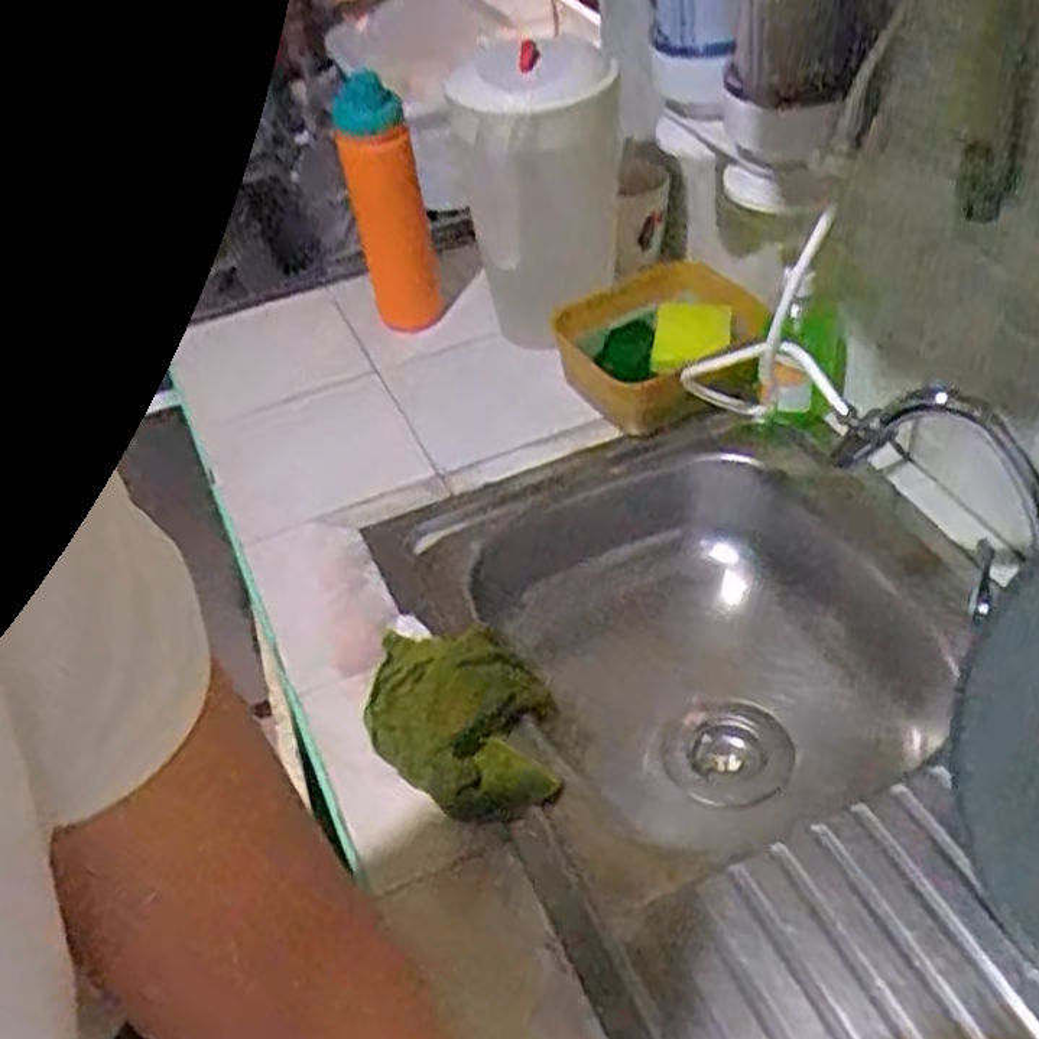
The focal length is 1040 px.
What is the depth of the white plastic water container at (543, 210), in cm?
107.5
